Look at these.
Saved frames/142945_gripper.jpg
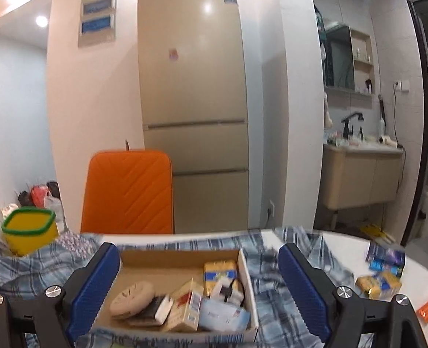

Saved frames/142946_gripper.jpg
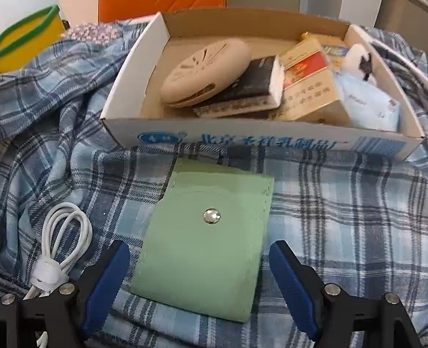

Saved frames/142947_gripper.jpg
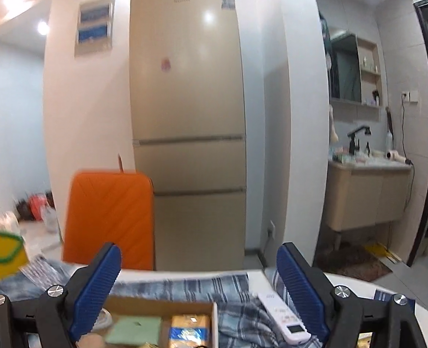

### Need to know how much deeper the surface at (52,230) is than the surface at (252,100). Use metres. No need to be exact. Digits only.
0.5

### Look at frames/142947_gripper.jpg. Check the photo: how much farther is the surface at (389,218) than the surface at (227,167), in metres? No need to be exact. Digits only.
0.2

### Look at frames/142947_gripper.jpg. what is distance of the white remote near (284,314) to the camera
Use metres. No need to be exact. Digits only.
0.3

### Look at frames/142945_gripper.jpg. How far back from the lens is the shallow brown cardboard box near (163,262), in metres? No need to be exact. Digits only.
0.4

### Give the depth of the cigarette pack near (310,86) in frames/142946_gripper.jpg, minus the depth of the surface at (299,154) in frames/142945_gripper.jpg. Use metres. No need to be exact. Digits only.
-1.1

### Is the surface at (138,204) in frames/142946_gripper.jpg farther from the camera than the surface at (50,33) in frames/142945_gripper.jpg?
No.

